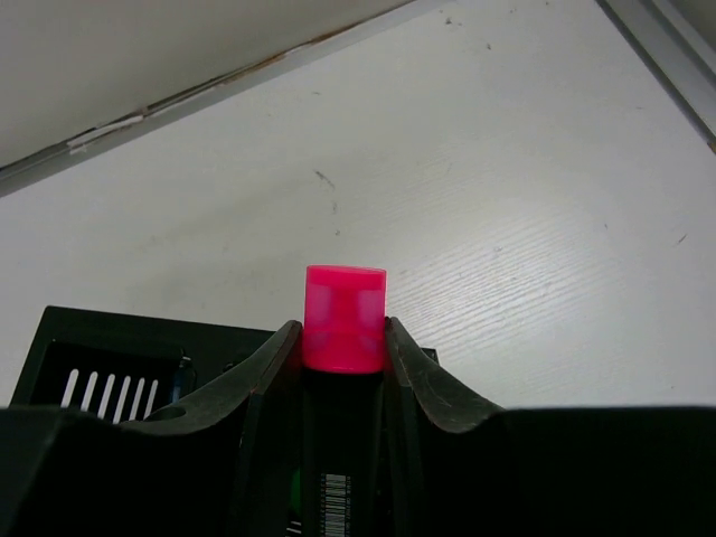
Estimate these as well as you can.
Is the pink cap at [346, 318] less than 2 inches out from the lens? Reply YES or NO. NO
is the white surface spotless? No, it has scattered dark marks and scuffs on it.
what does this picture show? A dark two-fingered gripper with a bright pink object between its fingers, seen over a scuffed white surface.
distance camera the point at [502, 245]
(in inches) 12.1 inches
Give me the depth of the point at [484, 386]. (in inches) 11.1 inches
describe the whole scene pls A bright pink, round-sided object sits between two dark gripper fingers at the lower middle of the view. Behind it is a scuffed white surface with raised edges at the upper left and upper right. A black piece with a row of pale slots is at the lower left, and a barcode label shows near the bottom.
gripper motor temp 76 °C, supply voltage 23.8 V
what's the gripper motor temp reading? 76 °C
